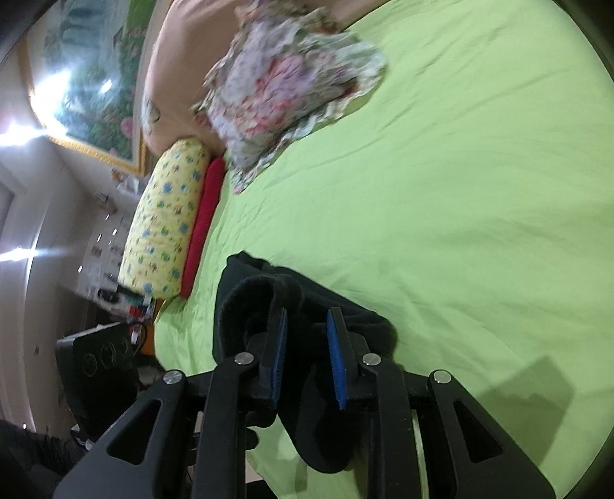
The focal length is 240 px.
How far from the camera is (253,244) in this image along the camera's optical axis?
15.93 inches

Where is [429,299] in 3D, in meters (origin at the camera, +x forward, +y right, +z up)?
(0.138, 0.081, -0.030)

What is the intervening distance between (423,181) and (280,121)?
0.29 meters

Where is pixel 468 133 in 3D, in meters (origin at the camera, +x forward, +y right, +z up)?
(0.135, 0.128, 0.095)

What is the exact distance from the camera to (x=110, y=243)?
2.15 meters

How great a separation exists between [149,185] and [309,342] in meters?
0.80

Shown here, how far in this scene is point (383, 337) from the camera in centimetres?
14.2

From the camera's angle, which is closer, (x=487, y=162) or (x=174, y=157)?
(x=487, y=162)

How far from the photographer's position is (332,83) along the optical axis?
278 millimetres

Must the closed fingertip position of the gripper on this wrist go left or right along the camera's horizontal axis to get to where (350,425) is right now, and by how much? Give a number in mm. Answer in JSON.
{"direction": "right", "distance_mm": 25}

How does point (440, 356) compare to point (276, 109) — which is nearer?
point (440, 356)

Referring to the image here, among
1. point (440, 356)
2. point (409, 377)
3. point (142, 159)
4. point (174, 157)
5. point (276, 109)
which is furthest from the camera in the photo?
point (142, 159)

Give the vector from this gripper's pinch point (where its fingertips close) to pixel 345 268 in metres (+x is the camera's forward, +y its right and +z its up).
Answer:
(0.089, 0.036, 0.022)

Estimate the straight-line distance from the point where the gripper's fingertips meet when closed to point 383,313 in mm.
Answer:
69

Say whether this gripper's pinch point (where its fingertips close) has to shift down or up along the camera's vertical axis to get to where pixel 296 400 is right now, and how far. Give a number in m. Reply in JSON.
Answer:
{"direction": "down", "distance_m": 0.050}

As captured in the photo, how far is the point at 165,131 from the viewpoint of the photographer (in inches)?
22.97

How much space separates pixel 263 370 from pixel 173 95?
67.4cm

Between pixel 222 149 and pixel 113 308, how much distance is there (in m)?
2.79

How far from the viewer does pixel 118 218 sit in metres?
2.19

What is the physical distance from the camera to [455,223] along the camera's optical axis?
0.14 meters

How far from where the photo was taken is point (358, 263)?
207mm

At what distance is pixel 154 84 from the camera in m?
0.40

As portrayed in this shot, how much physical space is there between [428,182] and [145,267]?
691mm

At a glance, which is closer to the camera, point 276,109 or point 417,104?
point 417,104

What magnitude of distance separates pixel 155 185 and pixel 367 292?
719mm

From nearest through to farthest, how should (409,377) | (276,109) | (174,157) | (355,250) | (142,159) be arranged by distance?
(409,377) → (355,250) → (276,109) → (174,157) → (142,159)

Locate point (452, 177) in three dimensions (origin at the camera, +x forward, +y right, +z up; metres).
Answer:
(0.145, 0.109, 0.056)
